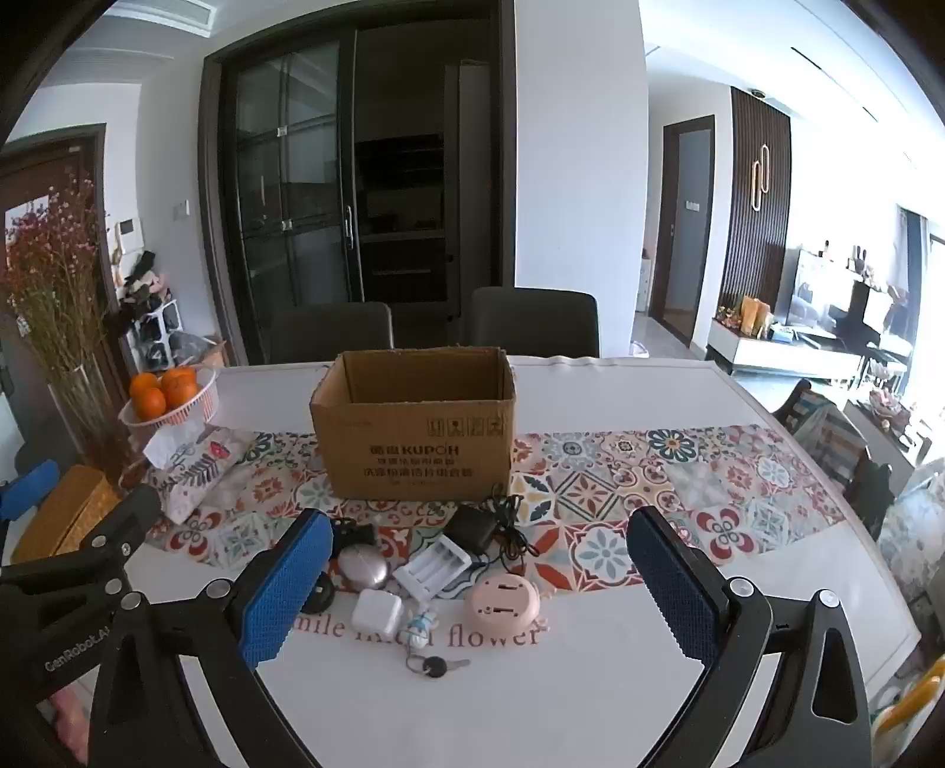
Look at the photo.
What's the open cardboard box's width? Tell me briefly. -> About 8.9 inches across.
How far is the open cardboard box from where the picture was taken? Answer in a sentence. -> That's 15.3 inches.
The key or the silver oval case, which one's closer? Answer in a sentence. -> I'd say the key.
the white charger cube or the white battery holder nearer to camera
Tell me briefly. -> Looks like the white charger cube.
